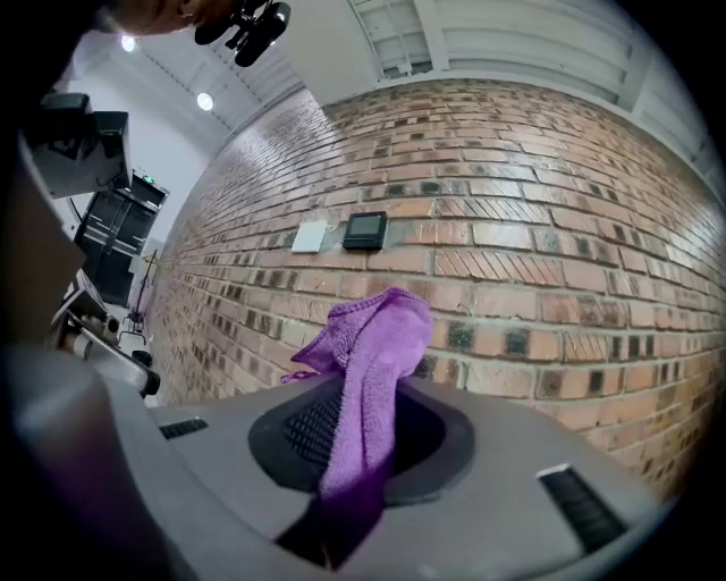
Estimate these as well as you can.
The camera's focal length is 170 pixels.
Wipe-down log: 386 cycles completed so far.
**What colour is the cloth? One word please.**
Purple

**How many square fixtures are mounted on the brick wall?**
Two fixtures

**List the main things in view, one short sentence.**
A cloth draped over a dark opening in a grey surface, a brick wall with a white plate and a black device, dark doors and ceiling lights.

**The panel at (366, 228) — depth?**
around 35.5 cm

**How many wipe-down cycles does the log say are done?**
The log says 386 cycles are done.

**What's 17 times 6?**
17 times 6 is 102.

